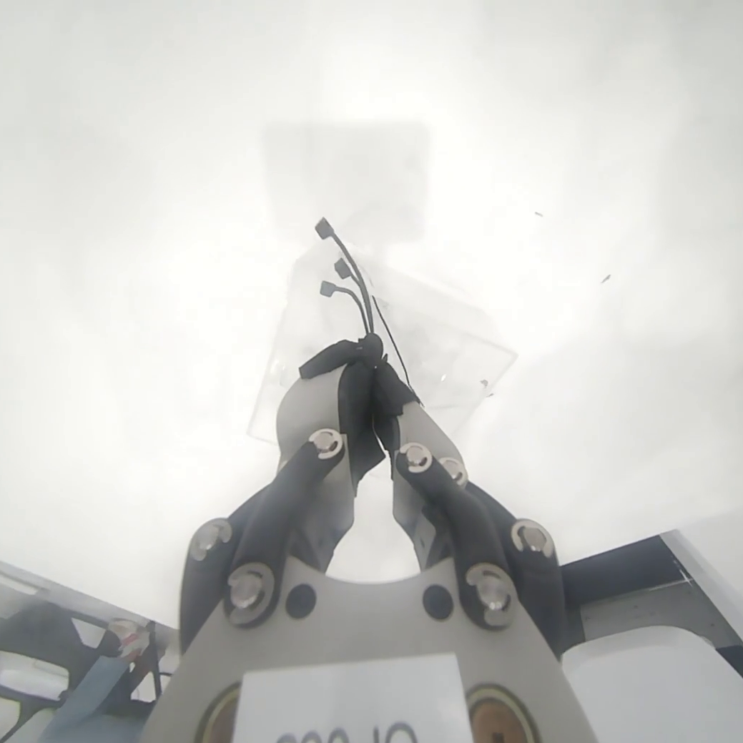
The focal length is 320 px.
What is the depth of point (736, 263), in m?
0.146
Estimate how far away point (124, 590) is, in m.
0.342
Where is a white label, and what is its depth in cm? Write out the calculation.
Location: (353, 704)
Edges: (237, 704), (464, 704)
Size in the image = 464 - 237 = 227 px
Actual size: about 3.3 cm
Distance = focal length * actual size / size in the image = 320 * 3.3 / 227 = 4.7 cm
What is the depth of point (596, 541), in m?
0.263
